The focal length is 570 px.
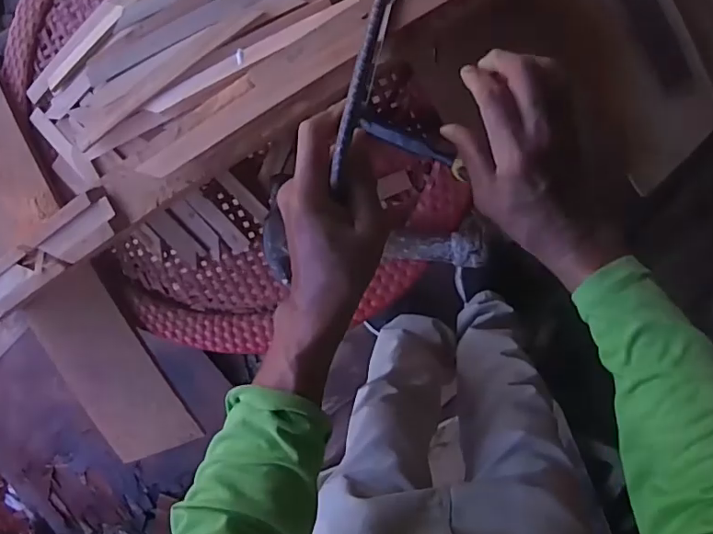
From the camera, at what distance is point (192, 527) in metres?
0.363

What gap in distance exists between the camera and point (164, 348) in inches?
48.14

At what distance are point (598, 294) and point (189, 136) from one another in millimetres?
357

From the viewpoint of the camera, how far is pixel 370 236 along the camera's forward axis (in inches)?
16.02

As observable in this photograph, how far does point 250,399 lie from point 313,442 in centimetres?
5.6

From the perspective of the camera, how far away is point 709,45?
513 mm

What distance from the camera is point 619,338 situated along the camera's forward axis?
37.5cm

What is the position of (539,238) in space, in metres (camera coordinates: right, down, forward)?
(0.136, -0.018, 0.405)

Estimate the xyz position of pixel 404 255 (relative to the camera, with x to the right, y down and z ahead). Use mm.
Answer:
(50, -11, 580)

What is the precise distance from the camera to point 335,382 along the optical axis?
130.3 centimetres

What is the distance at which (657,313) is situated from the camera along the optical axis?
362 millimetres

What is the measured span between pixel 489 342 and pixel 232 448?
745mm

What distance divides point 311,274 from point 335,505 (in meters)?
0.373

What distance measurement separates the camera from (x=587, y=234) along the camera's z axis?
578 millimetres

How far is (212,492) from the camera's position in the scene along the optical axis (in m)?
0.383

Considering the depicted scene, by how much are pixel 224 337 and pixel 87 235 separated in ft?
0.712

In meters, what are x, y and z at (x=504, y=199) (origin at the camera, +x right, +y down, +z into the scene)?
(0.109, -0.048, 0.406)

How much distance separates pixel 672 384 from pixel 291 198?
300 mm
